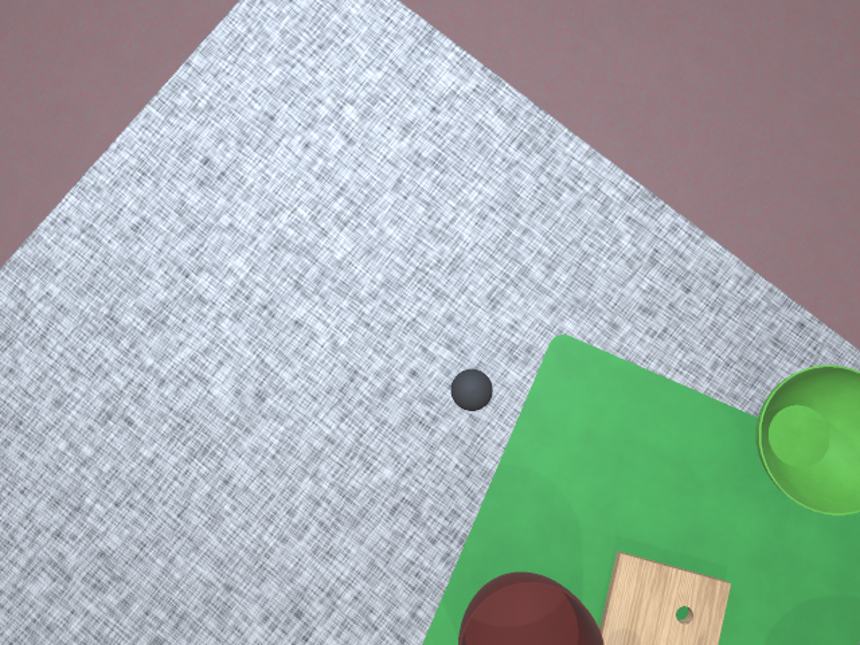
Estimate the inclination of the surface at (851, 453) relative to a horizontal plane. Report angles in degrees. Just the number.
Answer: 52
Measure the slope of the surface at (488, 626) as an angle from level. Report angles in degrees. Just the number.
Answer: 0
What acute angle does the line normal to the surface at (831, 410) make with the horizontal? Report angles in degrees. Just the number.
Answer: 41
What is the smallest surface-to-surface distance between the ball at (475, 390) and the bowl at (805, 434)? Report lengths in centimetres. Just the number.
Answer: 25
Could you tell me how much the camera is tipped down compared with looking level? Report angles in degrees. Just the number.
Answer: 83
